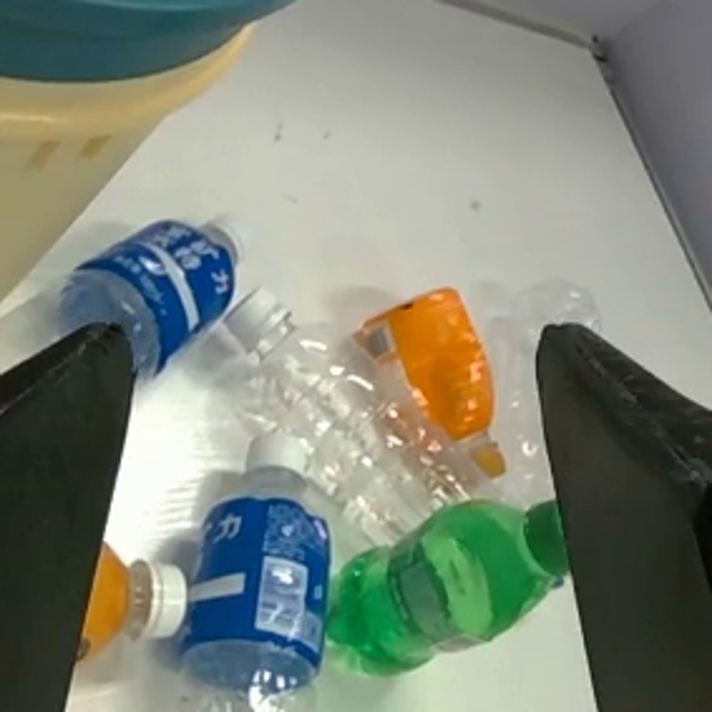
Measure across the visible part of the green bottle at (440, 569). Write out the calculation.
Physical span ≈ 5.7 cm
Edge pixels: (423, 522), (469, 645)
Span in the image = √((469 - 423)² + (645 - 522)²) = 131 px
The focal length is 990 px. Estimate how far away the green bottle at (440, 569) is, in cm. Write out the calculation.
Distance from the camera = focal length × physical span / span in the image = 990 × 5.7 / 131 = 43.1 cm
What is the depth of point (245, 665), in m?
0.418
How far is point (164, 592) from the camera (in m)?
0.411
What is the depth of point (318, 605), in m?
0.437
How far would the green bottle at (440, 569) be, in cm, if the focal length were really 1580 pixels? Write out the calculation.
Distance from the camera = focal length × physical span / span in the image = 1580 × 5.7 / 131 = 68.7 cm
